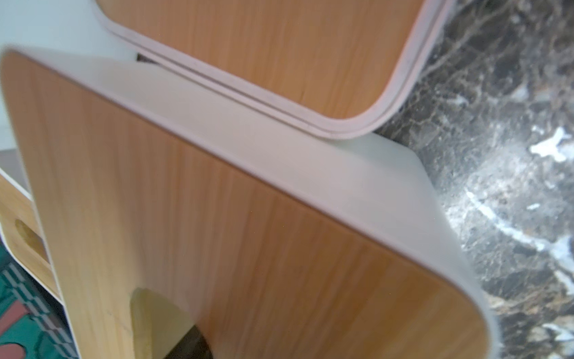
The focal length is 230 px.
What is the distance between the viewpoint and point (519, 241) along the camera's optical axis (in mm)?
107

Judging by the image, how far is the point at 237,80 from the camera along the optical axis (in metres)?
0.076

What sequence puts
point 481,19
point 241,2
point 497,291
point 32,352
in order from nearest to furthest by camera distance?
point 241,2
point 481,19
point 497,291
point 32,352

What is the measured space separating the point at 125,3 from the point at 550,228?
19.6 centimetres

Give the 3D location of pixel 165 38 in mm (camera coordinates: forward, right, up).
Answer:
(84, -42, 46)

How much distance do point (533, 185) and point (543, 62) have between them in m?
0.048

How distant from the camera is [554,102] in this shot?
0.089m

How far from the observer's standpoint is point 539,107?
91 millimetres

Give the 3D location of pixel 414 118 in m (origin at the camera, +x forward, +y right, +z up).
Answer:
(0.111, 0.062, 0.027)

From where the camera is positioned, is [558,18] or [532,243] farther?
[532,243]

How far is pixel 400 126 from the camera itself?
11.4 centimetres

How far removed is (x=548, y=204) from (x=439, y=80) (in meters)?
0.072

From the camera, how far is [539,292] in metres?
0.109

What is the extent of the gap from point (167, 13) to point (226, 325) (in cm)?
9.3

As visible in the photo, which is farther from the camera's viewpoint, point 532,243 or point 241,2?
point 532,243

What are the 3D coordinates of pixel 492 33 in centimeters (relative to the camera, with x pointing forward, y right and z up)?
(9.2, 8.3, 5.4)

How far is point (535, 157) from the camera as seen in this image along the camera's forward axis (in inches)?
3.78

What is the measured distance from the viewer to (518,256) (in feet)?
0.355

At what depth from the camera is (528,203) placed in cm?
10.1

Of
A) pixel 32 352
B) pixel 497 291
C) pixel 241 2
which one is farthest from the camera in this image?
pixel 32 352

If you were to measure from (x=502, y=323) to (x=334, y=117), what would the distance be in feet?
0.498

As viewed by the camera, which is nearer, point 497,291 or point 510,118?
point 510,118

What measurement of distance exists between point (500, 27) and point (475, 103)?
0.087 ft
